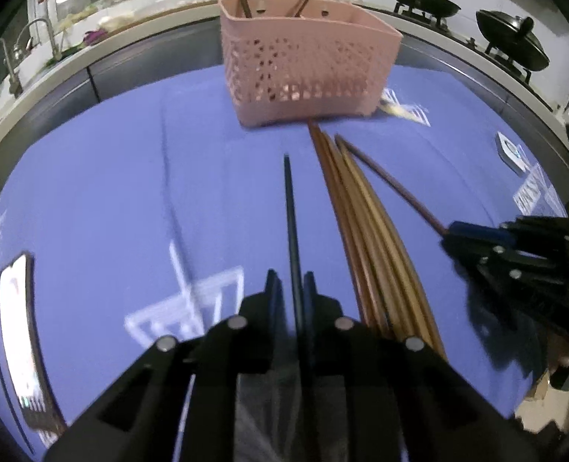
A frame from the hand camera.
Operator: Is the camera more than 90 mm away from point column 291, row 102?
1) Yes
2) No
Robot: 1
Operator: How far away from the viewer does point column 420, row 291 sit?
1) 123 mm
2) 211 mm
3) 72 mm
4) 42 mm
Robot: 1
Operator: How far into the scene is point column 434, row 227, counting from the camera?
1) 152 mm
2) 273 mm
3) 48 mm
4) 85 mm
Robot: 1
